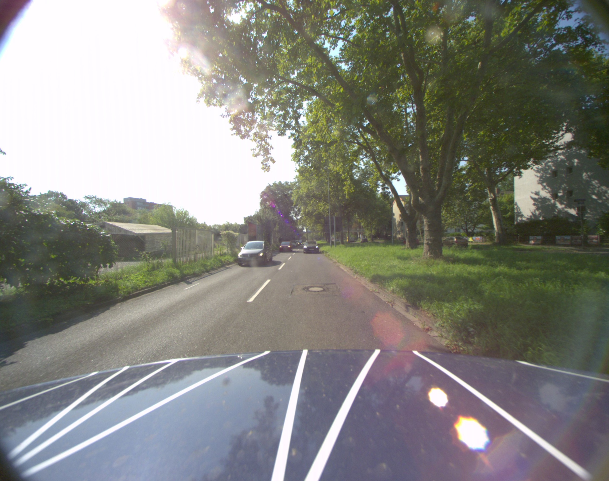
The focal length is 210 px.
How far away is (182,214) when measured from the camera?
31.4m

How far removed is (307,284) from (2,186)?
840cm

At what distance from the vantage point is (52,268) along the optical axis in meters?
5.20

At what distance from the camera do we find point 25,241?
4906 mm

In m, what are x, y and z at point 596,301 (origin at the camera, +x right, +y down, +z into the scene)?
(5.31, 1.06, 3.90)

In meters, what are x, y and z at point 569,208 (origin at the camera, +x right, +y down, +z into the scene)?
(30.94, -4.05, 25.07)

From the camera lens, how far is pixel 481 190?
2530 centimetres

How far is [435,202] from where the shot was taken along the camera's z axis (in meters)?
8.07

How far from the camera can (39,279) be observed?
16.3ft

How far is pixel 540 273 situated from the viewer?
7163 millimetres

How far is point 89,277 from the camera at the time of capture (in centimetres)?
608

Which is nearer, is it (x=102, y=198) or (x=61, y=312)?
(x=61, y=312)

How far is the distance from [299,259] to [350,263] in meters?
6.37

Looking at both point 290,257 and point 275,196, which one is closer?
point 290,257

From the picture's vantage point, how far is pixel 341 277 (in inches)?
423

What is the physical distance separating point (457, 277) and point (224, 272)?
10484mm

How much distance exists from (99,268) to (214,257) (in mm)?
8337

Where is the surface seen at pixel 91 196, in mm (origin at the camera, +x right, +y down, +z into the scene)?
(-77457, -16884, 77505)

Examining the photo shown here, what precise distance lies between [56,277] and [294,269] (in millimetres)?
8711

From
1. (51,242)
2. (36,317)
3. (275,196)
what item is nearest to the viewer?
(36,317)

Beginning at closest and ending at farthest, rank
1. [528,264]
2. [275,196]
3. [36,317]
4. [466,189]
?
1. [36,317]
2. [528,264]
3. [466,189]
4. [275,196]

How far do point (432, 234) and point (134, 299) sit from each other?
10.2 meters

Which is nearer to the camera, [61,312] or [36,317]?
[36,317]
